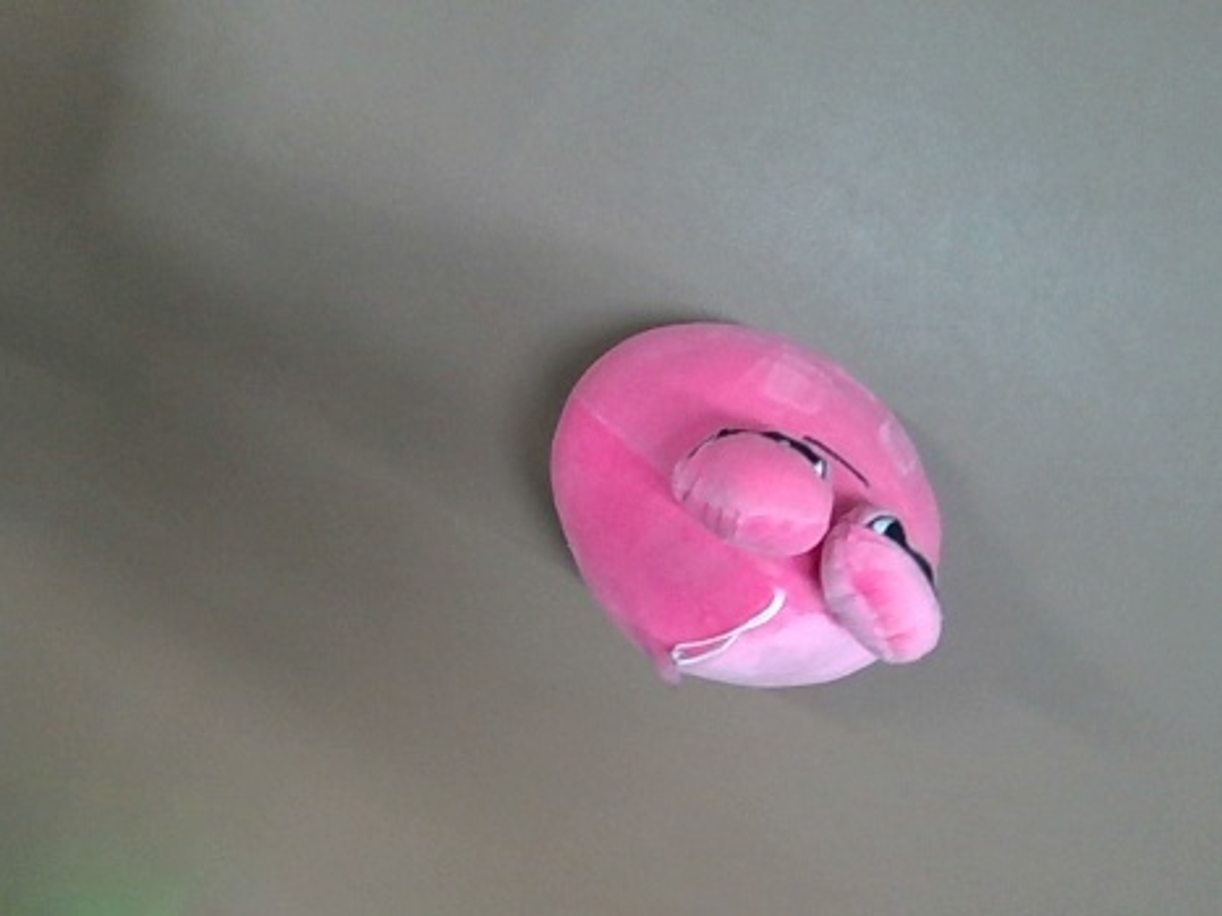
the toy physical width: 168 mm.
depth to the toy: 341 mm.
